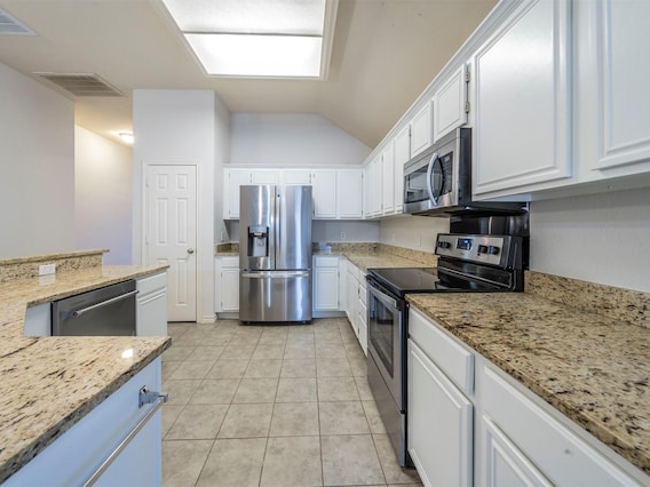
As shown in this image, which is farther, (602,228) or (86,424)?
(602,228)

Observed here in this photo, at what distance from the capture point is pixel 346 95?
3.46 m

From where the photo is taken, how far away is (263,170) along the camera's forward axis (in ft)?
13.0

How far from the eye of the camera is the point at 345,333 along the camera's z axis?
134 inches

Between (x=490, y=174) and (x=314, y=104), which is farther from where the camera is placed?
(x=314, y=104)

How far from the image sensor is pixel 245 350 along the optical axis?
2903 millimetres

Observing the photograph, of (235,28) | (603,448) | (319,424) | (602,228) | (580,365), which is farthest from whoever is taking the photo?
(235,28)

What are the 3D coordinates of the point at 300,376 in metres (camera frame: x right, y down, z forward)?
(-0.21, 1.10, 2.38)

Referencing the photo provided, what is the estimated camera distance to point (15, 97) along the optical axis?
3.20 metres

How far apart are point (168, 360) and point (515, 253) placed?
2.86 metres

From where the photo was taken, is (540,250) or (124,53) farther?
(124,53)

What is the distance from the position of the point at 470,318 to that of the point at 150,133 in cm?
416

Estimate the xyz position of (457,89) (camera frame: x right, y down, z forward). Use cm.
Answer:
(69, -81, 152)

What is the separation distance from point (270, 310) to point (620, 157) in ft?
11.0

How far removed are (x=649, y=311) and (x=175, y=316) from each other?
4.13 metres

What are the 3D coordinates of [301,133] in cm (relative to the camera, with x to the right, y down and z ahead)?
(-36, -170, 442)

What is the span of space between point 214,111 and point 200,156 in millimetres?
601

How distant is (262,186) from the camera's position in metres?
3.55

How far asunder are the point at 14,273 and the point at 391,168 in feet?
9.46

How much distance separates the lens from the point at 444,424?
107 centimetres

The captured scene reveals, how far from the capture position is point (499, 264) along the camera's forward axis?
152 centimetres

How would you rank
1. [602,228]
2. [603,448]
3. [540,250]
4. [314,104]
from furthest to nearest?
1. [314,104]
2. [540,250]
3. [602,228]
4. [603,448]

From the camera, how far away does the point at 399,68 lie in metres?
2.42
